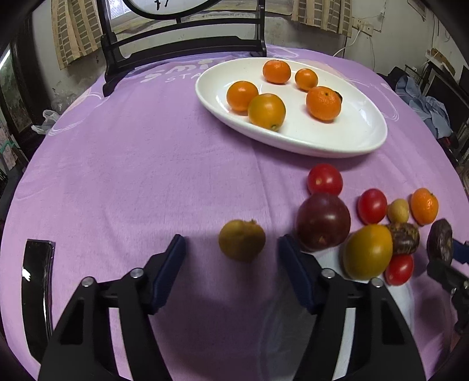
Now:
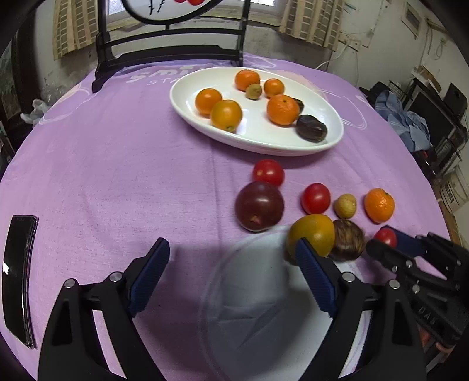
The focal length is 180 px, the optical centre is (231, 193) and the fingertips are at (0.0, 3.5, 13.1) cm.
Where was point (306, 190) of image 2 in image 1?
[362, 196]
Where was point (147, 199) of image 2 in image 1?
[185, 220]
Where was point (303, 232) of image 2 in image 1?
[363, 247]
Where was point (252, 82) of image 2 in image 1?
[282, 73]
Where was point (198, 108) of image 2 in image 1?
[231, 104]
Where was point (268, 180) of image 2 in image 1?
[328, 190]
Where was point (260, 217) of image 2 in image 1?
[327, 237]
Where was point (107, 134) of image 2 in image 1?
[125, 140]
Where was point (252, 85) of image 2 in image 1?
[284, 76]
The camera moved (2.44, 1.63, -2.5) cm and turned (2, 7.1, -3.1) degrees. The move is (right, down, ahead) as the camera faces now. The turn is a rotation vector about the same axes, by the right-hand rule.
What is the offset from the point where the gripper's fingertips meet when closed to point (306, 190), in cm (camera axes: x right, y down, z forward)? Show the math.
Match in image 1: (362, 196)
Lens distortion: too large to triangulate
Depth ≈ 15.6 cm
Right of the camera ≈ 6.8 cm
Down from the camera ≈ -0.3 cm
Offset = (right, down, depth) − fingertips = (6.8, -0.3, 15.6) − (0.0, 3.5, 13.1) = (6.8, -3.8, 2.5) cm
Would closing now pinch that exact spot? no
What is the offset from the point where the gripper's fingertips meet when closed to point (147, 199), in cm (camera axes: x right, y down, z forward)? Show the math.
Match in image 1: (185, 220)
Lens distortion: small
Corrected for the turn = (185, 220) rotated by (-2, -7.1, 3.1) degrees = (158, 224)
Disparity in y = 224 − 199 = 25 px
Pixels from centre = 224 − 193 = 31 px
Depth = (focal length × move down − pixels from centre × move ahead) / disparity = (180 × 1.63 − 31 × (-2.5)) / 25 = (293.4 − (-77.5)) / 25 = 370.9 / 25 = 14.8 cm
Right of the camera ≈ -7.5 cm
Down from the camera ≈ 0.6 cm
Offset = (right, down, depth) − fingertips = (-7.5, 0.6, 14.8) − (0.0, 3.5, 13.1) = (-7.5, -2.9, 1.7) cm
Would closing now pinch that exact spot? no
